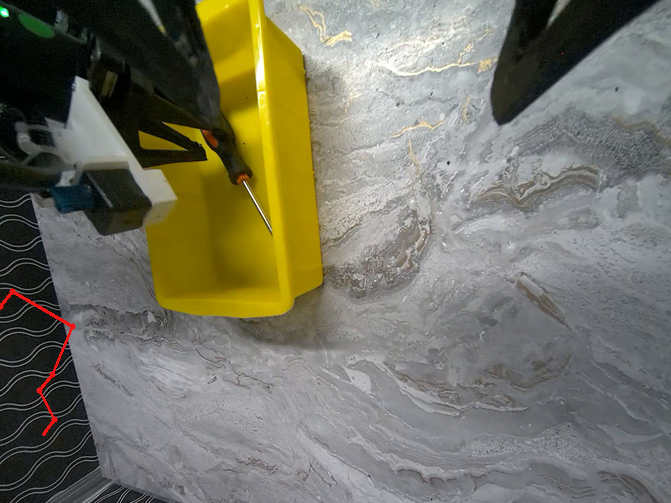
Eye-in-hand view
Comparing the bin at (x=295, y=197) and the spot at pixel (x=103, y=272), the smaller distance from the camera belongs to the bin at (x=295, y=197).
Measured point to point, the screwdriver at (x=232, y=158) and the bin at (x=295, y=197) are 11 cm apart.
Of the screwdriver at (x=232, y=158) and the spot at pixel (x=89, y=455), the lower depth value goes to the screwdriver at (x=232, y=158).
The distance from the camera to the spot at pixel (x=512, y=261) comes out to 22 cm.
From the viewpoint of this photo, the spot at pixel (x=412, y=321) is 26 cm away.
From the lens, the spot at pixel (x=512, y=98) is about 8 cm away.
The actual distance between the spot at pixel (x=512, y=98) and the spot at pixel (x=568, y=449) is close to 28 cm.
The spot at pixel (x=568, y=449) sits 22 cm from the camera.
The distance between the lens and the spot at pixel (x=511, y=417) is 23 cm.
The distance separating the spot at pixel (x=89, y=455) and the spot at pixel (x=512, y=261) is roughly 91 cm.
